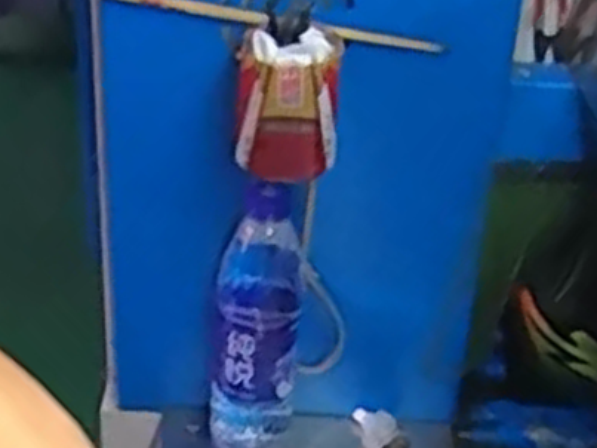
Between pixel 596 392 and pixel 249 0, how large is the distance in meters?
0.453

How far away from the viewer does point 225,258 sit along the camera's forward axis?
2.627 ft

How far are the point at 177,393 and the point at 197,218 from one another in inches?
5.77

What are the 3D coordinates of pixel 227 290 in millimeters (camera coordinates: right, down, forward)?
(-53, 48, 799)

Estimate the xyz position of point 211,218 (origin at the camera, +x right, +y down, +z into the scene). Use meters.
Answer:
(-0.067, -0.004, 0.833)

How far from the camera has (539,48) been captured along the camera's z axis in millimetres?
773

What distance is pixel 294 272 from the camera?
81.1 centimetres

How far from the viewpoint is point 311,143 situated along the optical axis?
691 mm

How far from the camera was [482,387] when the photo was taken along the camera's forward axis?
0.999m

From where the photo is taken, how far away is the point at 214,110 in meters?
0.787

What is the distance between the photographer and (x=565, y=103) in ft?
2.427

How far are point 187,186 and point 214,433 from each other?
7.70 inches

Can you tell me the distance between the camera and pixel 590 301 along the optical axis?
0.928 metres

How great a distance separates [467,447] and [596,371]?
13.0cm

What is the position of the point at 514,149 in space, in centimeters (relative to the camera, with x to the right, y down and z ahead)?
(15.3, -5.3, 77.3)

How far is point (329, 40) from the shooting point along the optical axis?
0.704m
